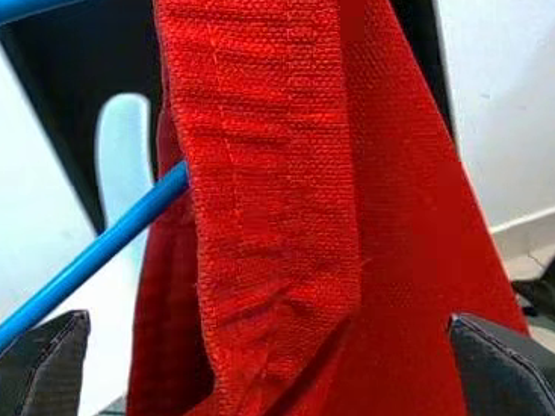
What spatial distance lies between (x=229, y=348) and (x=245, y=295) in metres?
0.010

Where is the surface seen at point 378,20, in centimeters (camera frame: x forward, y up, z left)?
(12.9, 3.8, -2.0)

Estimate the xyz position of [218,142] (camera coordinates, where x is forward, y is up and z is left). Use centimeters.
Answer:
(11.2, 1.2, 1.1)

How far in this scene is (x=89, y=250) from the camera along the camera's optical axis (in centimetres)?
14.6

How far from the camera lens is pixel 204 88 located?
0.365ft

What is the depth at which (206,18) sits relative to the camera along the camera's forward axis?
0.111 metres

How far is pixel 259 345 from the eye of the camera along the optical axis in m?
0.116

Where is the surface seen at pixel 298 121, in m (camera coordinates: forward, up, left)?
(0.117, 0.016, -0.004)

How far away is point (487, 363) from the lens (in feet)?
0.330

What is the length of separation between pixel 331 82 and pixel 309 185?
2.0cm

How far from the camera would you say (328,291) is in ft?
0.399

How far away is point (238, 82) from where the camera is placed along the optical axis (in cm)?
11.3

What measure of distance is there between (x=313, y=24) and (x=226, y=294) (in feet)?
0.172

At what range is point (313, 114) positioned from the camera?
0.387 ft

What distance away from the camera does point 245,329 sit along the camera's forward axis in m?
0.114
